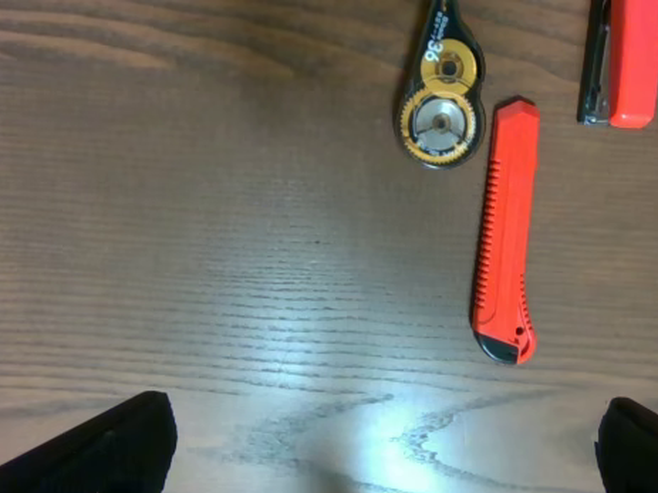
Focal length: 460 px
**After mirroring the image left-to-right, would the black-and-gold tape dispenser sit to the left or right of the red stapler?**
Right.

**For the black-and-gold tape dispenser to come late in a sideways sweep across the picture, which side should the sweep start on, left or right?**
Left.

